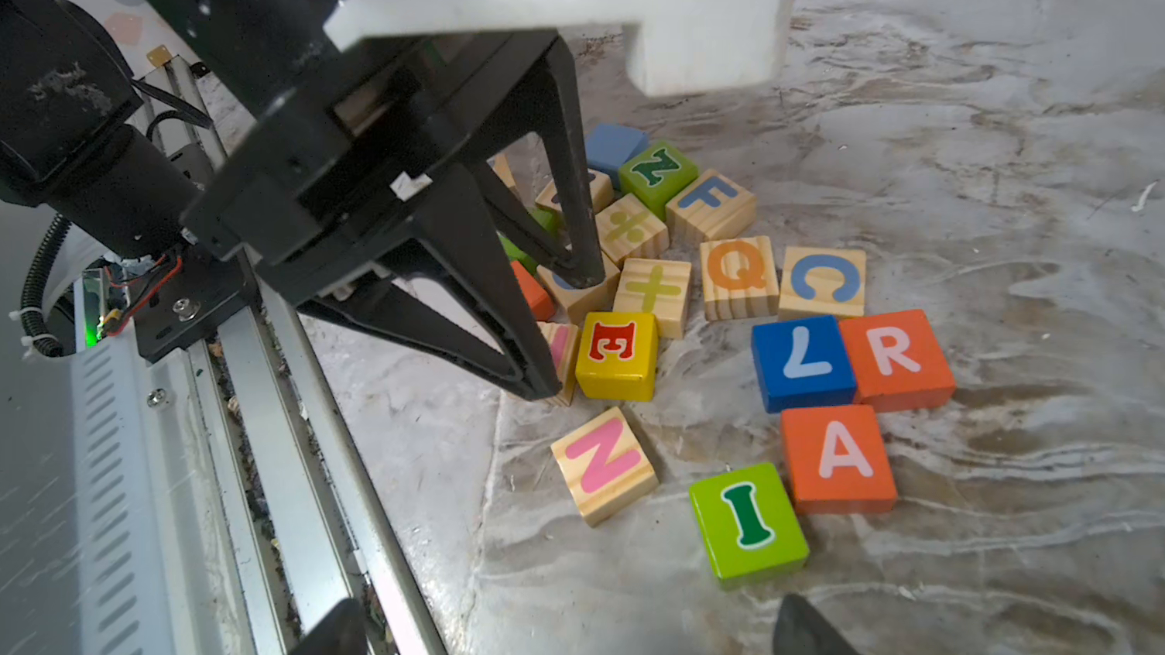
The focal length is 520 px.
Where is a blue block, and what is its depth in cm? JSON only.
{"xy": [806, 377], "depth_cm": 18.5}
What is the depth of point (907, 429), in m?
0.182
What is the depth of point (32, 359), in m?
0.331
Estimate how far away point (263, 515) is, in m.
0.236
